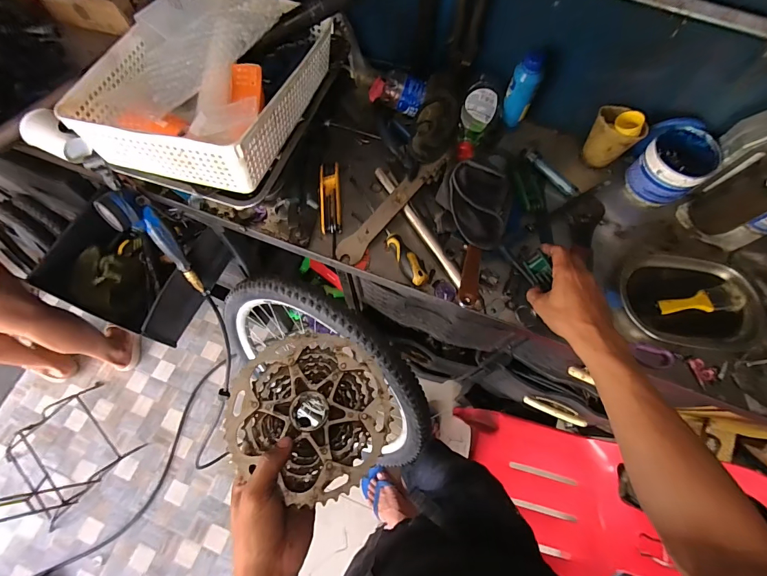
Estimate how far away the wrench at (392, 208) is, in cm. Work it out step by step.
Edge pixels: (447, 153), (340, 261)
Physical size parallel to the image plane ~ 26.4 cm
Apparent size = sqrt((447 - 340)**2 + (261 - 153)**2) = 152 px
Focal length ~ 370 px
Depth = focal length * physical size / apparent size = 370 * 26.4 / 152 = 64.3 cm
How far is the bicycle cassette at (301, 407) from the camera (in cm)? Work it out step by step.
Edge pixels: (307, 332), (307, 506)
Physical size parallel to the image plane ~ 19.4 cm
Apparent size = 506 - 332 = 174 px
Depth = focal length * physical size / apparent size = 370 * 19.4 / 174 = 41.3 cm
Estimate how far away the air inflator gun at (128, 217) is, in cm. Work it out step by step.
Edge pixels: (64, 151), (199, 278)
Physical size parallel to the image plane ~ 35.3 cm
Apparent size = sqrt((199 - 64)**2 + (278 - 151)**2) = 185 px
Depth = focal length * physical size / apparent size = 370 * 35.3 / 185 = 70.6 cm
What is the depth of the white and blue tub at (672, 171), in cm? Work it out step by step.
Edge pixels: (633, 196), (712, 135)
Physical size parallel to the image plane ~ 17.2 cm
Apparent size = sqrt((712 - 633)**2 + (196 - 135)**2) = 100 px
Depth = focal length * physical size / apparent size = 370 * 17.2 / 100 = 63.6 cm
